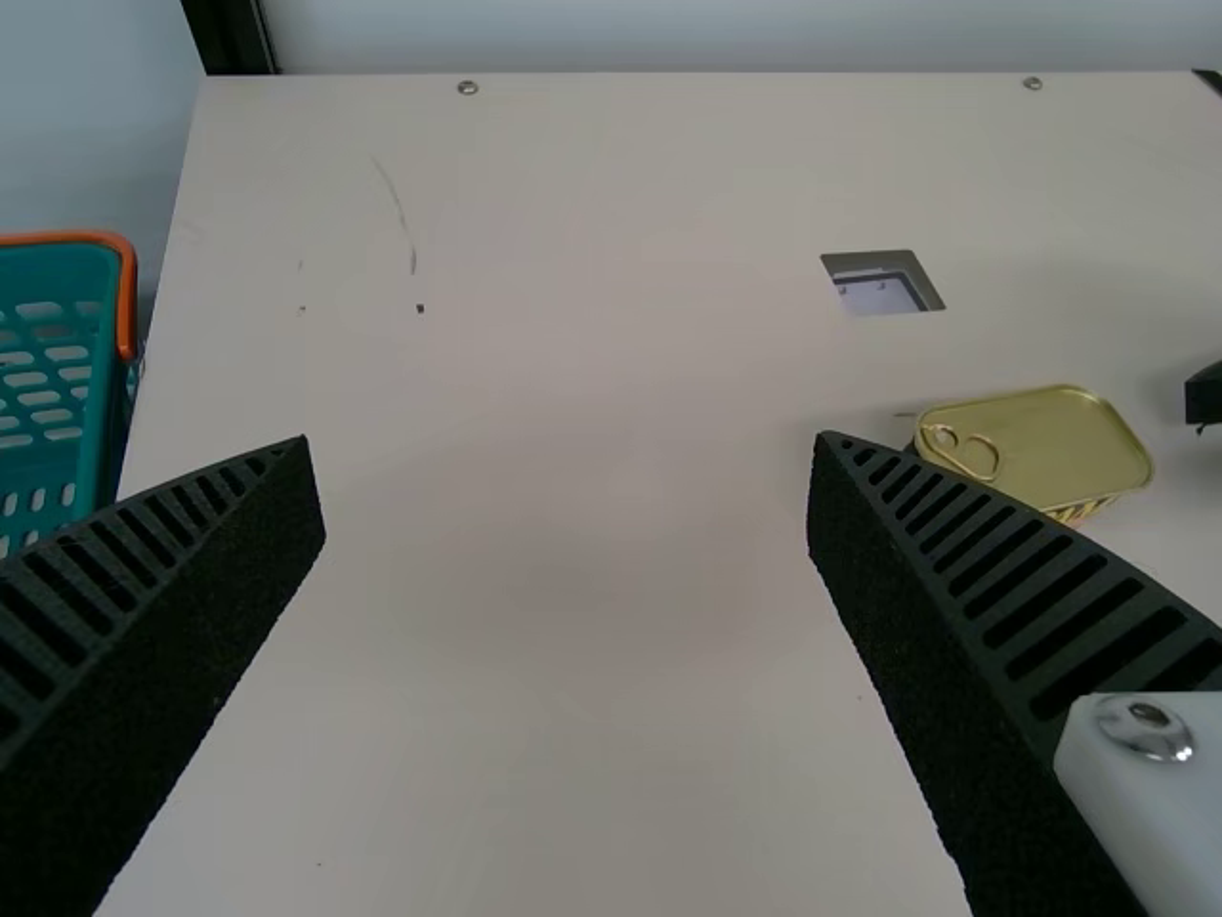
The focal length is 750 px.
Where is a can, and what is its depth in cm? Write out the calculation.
Position in the image: (1043, 447)
Opposite edges: (958, 403), (1142, 488)
Span in the image = √((1142 - 958)² + (488 - 403)²) = 203 px
True span ≈ 7.9 cm
Depth = focal length · true span / span in the image = 750 · 7.9 / 203 = 29.2 cm
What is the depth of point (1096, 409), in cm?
32.3
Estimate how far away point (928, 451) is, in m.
0.30
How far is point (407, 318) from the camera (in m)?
0.38
